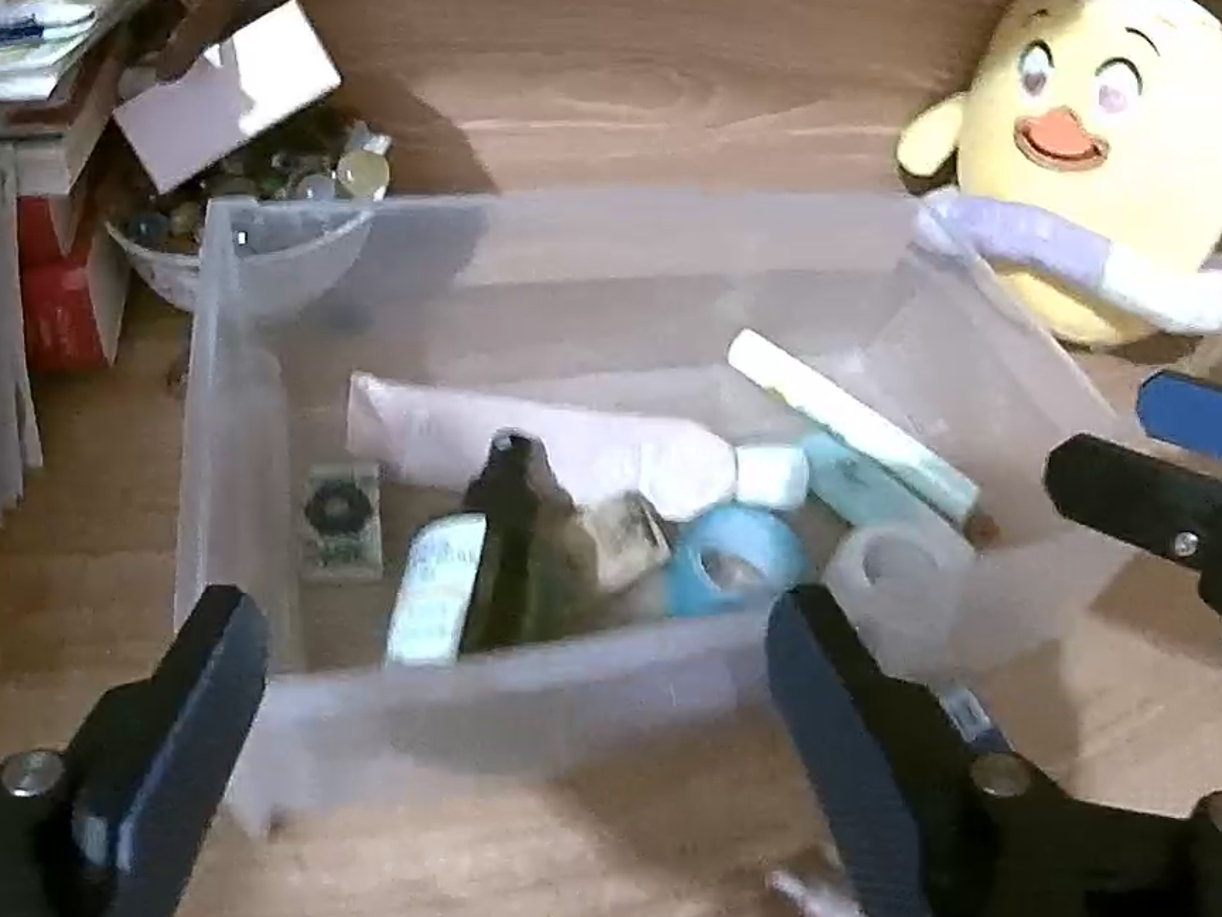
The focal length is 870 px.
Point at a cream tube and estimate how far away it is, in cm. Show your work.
Position in the image: (429, 435)
Edges: (348, 422), (807, 489)
Size in the image = √((807 - 348)² + (489 - 422)²) = 464 px
Physical size ≈ 15.2 cm
Depth = focal length × physical size / size in the image = 870 × 15.2 / 464 = 28.5 cm
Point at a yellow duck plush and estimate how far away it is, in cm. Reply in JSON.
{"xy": [1103, 122], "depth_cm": 29.9}
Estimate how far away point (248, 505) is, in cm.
20.8
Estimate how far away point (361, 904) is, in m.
0.177
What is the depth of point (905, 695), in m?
0.084
